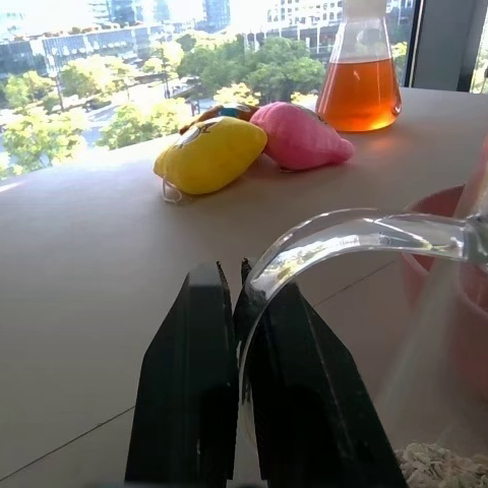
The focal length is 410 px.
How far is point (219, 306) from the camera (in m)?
0.072
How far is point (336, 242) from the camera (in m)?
0.080
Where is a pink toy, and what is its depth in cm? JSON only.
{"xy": [298, 136], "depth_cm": 40.0}
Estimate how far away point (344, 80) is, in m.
0.492
